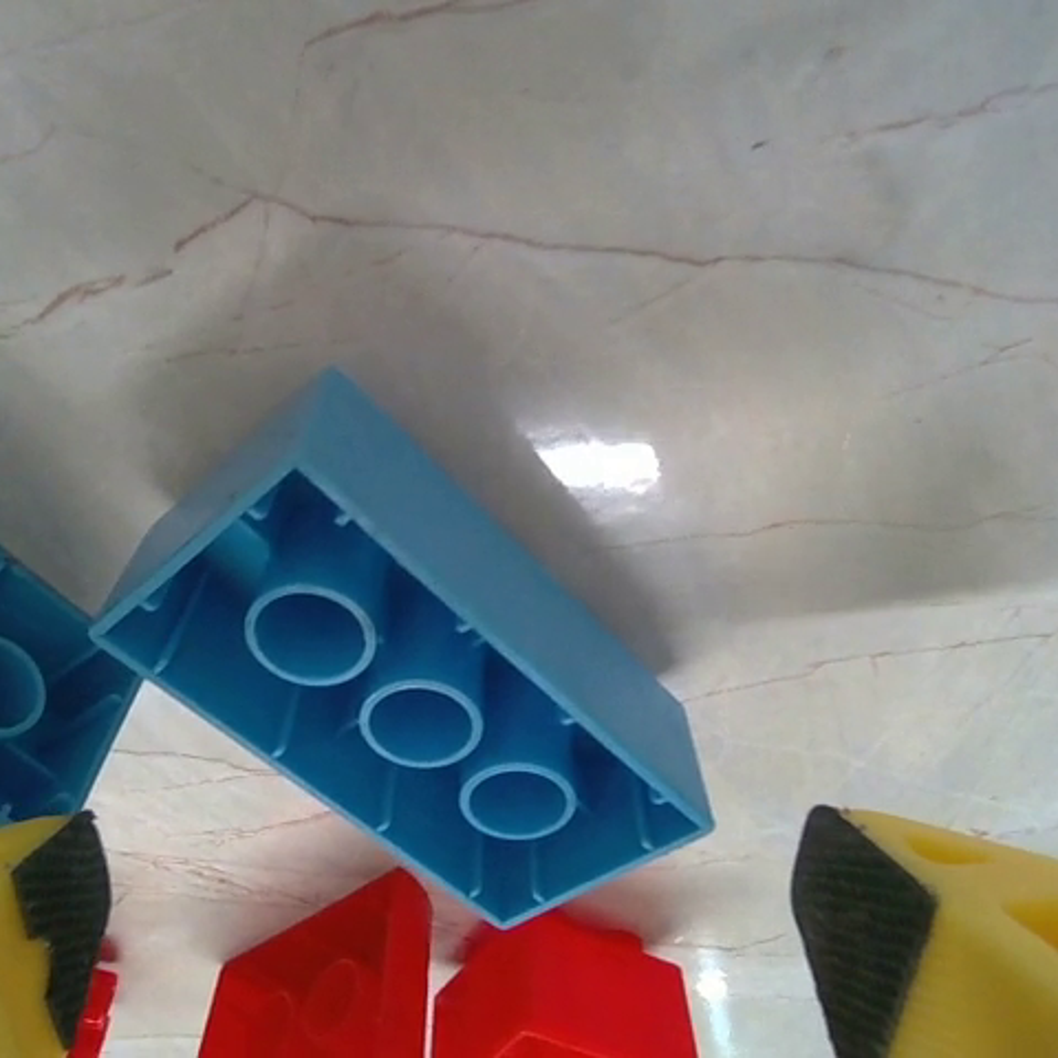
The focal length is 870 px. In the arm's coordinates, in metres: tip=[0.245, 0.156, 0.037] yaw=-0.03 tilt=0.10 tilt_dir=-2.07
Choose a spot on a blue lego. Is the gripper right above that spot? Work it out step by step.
Blue lego: pixel (340, 644)
Spot straight below the gripper: (451, 805)
Offset right in the image ≈ -0.012 m
Offset up in the image ≈ 0.022 m
Image right, in the arm's axes = (cos(yaw), sin(yaw)) = (cos(-0.03), sin(-0.03)) = (1.000, -0.030)
Image up, in the arm's axes = (-sin(yaw), cos(yaw)) = (0.030, 1.000)
Move = offset right × image right + offset up × image up = -0.012 × (1.000, -0.030) + 0.022 × (0.030, 1.000) = (-0.011, 0.022) m
Target = tip + move = (0.245, 0.156) + (-0.011, 0.022) = (0.234, 0.178) m
Length of the move = √((-0.011)² + 0.022²) = 0.025 m
Lined up (within 0.02 m)? 0.025 ≥ 0.02, so no
